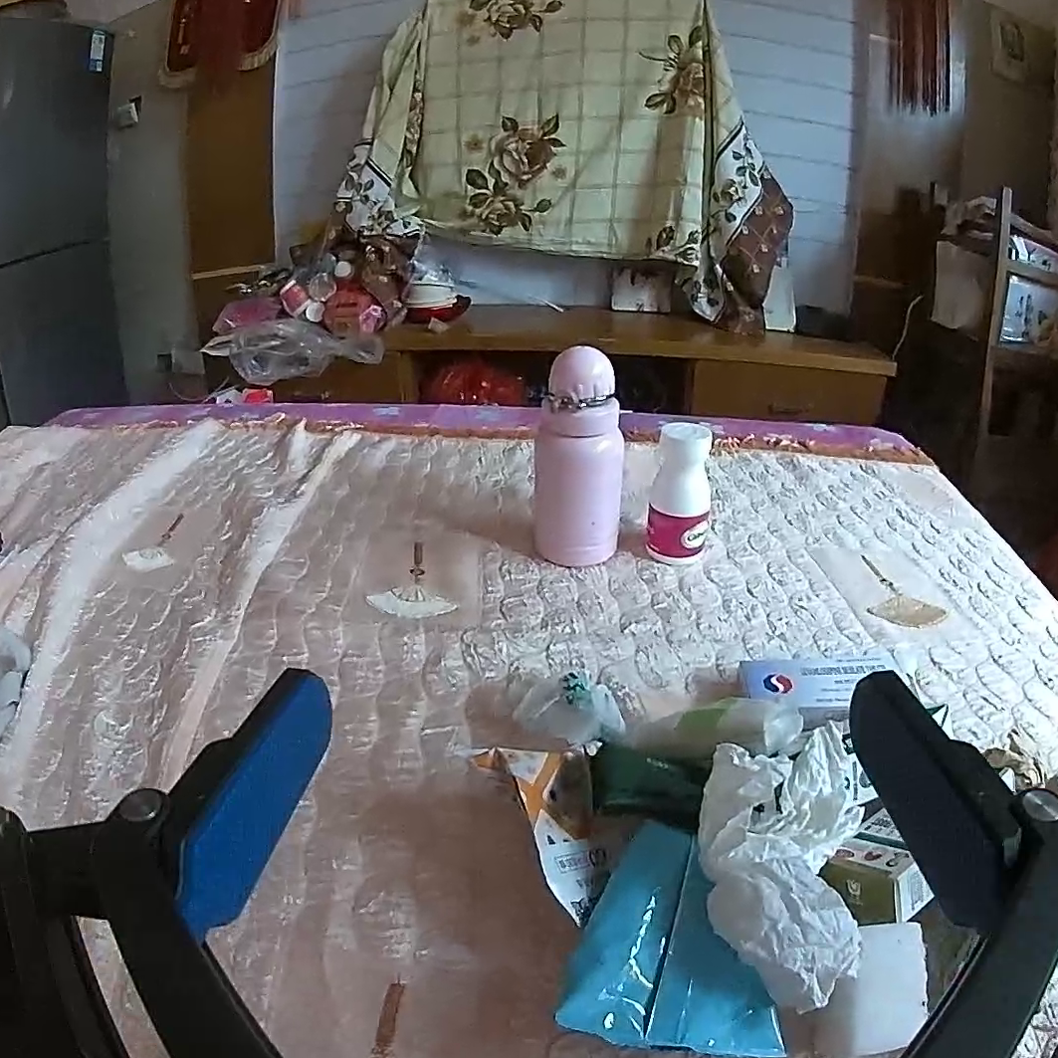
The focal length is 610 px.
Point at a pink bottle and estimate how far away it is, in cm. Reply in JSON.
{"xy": [578, 465], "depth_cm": 44.2}
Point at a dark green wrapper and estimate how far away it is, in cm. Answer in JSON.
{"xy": [648, 783], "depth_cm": 24.3}
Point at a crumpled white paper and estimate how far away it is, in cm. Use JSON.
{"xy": [772, 853], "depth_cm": 19.5}
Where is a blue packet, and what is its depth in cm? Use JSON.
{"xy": [658, 962], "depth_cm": 17.7}
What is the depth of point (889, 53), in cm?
127.8
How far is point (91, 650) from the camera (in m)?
0.336
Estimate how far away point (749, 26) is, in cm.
129.0
